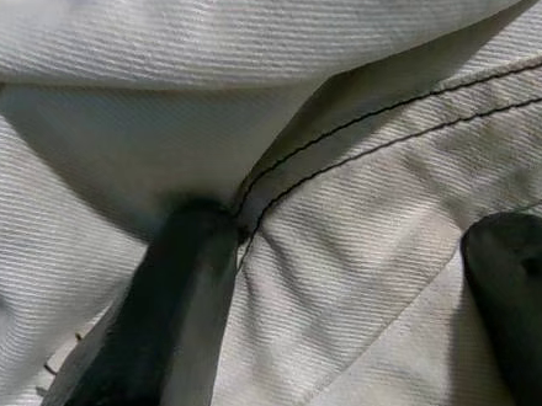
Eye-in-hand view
**What's the depth to point (27, 380)?**
100mm

**Tell me how far it is between point (27, 380) and point (68, 57).**
65mm

**Hey, which is nearer the camera, point (366, 10) or point (277, 362)?**
point (366, 10)

**Would you say point (187, 306) lies more than 100mm from where the camera is? Reply YES or NO.**
NO

**What's the camera's distance to point (65, 115)?**
87mm

**Give the depth of point (532, 16) relative to the camera.**
77mm

**What's the distance to point (68, 57) from the camera position?**
72mm

